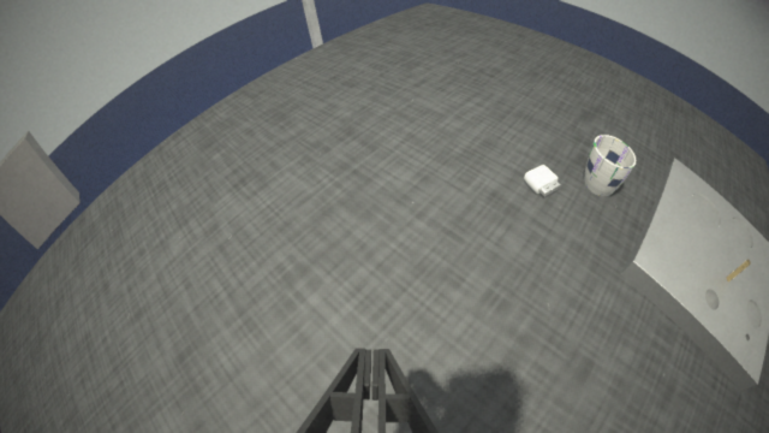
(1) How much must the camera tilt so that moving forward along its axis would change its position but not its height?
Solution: 53 degrees
